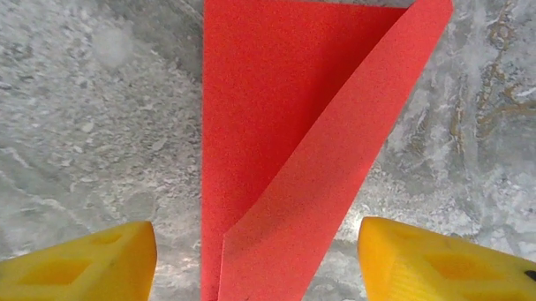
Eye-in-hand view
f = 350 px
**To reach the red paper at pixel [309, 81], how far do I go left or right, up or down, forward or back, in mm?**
right 18; up 29; forward 42

